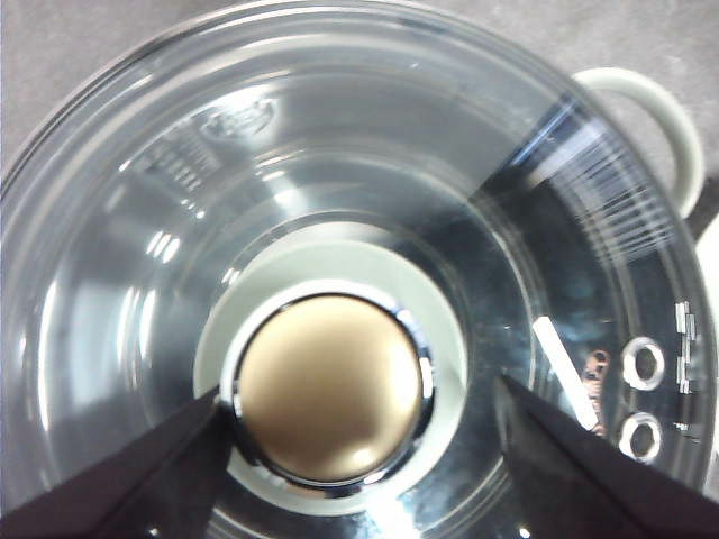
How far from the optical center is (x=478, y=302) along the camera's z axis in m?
0.252

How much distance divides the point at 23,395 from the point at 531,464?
0.539ft

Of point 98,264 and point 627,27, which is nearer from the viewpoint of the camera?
point 98,264

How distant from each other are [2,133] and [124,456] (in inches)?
11.97

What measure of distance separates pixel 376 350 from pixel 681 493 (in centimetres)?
5.8

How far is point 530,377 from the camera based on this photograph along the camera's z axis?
244 mm

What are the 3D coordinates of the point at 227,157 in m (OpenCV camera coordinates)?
(-0.060, -0.045, 0.209)

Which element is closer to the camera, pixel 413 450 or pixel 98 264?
pixel 413 450

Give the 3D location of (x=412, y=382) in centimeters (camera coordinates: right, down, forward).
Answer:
(0.8, 2.4, 10.8)

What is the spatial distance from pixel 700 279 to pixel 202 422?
6.30 inches

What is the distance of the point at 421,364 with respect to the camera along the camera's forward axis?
110 mm

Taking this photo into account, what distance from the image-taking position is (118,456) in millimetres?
89

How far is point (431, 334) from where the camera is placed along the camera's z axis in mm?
133

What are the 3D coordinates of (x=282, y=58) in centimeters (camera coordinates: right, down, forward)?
(-3.1, -7.1, 17.3)

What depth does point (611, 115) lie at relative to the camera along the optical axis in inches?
6.87

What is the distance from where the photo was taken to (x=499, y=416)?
122 millimetres

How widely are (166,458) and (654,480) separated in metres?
0.080

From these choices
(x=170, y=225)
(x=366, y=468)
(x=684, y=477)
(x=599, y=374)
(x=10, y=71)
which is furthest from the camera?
(x=10, y=71)

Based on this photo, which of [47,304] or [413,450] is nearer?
[413,450]

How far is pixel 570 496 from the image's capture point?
0.291 feet

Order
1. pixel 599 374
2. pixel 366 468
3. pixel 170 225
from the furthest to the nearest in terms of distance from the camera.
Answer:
pixel 170 225 → pixel 599 374 → pixel 366 468

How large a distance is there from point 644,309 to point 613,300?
0.010 m

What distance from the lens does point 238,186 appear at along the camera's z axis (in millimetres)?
227
